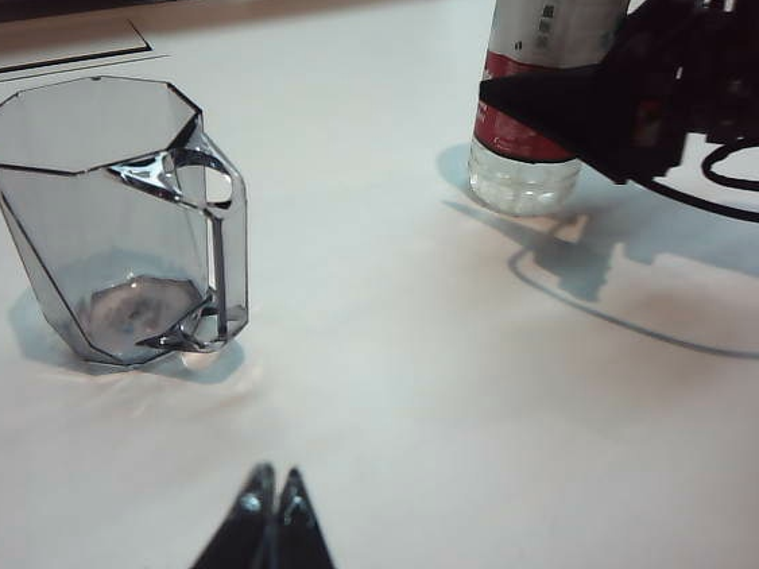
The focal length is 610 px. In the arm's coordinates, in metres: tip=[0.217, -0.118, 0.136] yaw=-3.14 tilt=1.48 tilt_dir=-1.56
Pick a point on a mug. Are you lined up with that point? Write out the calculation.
Mug: at (112, 219)
Going straight down, the gripper lands: below the picture
Gap right in the picture: about -0.075 m
Gap up in the picture: about 0.131 m
Picture right, in the arm's axes = (cos(yaw), sin(yaw)) = (cos(-3.14), sin(-3.14)) = (-1.000, -0.002)
Picture up, in the arm's axes = (-sin(yaw), cos(yaw)) = (0.002, -1.000)
Move = gap right * picture right + gap up * picture up = -0.075 * (-1.000, -0.002) + 0.131 * (0.002, -1.000) = (0.075, -0.131) m
Goal = tip + move = (0.217, -0.118) + (0.075, -0.131) = (0.292, -0.249) m
Length of the move = sqrt(0.075^2 + (-0.131)^2) = 0.151 m
Lined up (within 0.02 m)? 0.151 >= 0.02, so no
